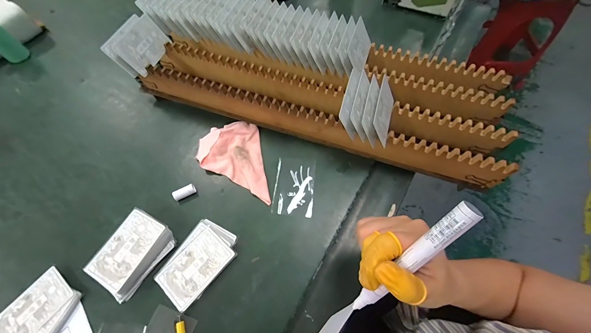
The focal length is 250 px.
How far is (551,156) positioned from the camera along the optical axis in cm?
114.9

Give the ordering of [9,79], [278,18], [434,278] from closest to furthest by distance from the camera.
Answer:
[434,278]
[278,18]
[9,79]

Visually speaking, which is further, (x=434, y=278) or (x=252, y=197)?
(x=252, y=197)

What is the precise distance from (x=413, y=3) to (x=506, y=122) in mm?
1027

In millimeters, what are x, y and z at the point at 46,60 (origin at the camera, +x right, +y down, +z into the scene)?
(-515, -218, 522)

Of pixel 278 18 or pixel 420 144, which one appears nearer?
pixel 420 144

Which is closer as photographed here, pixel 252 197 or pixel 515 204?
pixel 252 197

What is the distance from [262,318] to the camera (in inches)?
11.67

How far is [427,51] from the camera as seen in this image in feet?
1.61

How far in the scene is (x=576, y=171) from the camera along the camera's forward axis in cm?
111.6

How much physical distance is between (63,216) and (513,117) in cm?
160.0

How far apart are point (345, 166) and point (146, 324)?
1.067 feet

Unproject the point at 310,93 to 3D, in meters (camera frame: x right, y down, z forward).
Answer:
(0.023, -0.112, 0.391)

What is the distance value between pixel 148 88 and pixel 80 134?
133 mm

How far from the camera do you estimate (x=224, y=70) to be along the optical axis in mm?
410

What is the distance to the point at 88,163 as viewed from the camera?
0.40 metres

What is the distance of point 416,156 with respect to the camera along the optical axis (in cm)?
34.8

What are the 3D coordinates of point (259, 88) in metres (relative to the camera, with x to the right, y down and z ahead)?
(-0.061, -0.129, 0.420)

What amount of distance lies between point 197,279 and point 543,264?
1345 millimetres

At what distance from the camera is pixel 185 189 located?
14.42 inches

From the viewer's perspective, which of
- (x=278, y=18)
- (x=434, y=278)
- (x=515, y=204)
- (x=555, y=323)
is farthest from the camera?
(x=515, y=204)

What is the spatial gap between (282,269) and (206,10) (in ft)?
1.32

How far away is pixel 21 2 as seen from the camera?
60.9 cm
